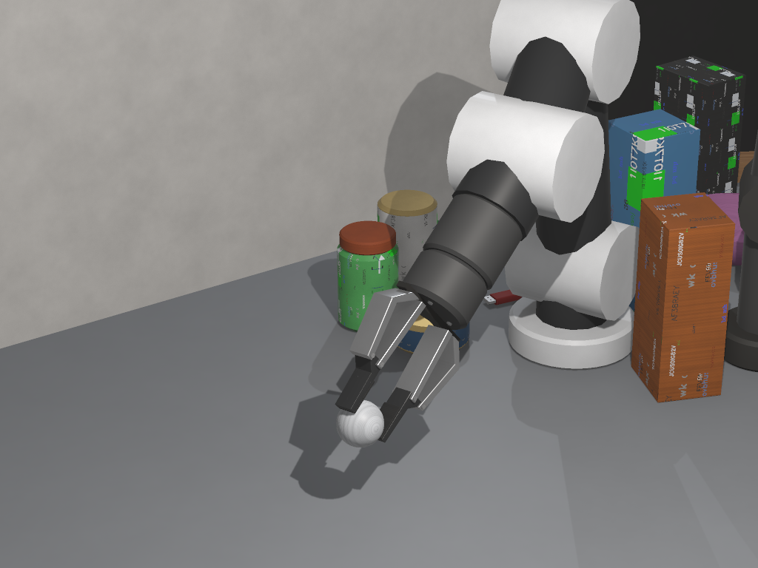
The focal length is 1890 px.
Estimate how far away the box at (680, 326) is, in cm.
192.7
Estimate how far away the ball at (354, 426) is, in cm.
169.3
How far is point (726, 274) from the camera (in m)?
1.869
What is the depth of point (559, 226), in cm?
192.9
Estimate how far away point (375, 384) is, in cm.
195.5
